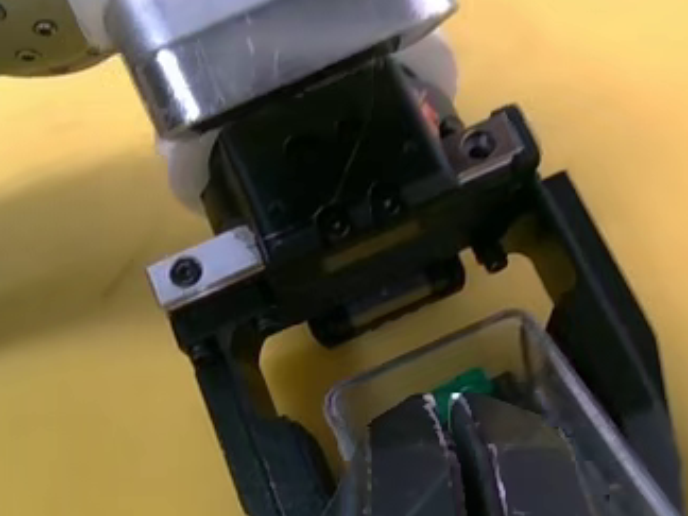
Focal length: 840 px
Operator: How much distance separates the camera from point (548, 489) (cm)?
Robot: about 6.9 centimeters
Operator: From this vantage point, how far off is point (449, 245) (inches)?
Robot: about 6.6 inches
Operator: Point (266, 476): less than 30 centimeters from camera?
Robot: yes
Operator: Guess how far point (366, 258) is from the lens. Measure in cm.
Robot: about 15.8 centimeters
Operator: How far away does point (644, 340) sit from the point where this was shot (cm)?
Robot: about 14.5 centimeters
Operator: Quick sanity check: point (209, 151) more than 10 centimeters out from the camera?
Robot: yes
